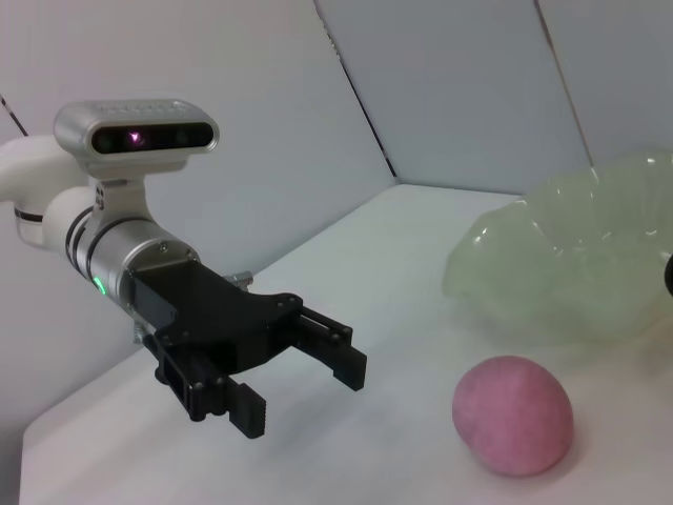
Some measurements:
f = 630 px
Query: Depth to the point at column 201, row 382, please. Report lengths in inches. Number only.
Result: 11.9
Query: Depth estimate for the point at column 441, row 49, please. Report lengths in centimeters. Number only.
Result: 68.9
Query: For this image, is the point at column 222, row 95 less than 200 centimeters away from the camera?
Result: yes
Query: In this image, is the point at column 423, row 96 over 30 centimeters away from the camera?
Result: yes
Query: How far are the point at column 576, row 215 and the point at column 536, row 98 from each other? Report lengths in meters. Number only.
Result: 0.130
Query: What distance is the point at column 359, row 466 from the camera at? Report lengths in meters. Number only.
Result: 0.442
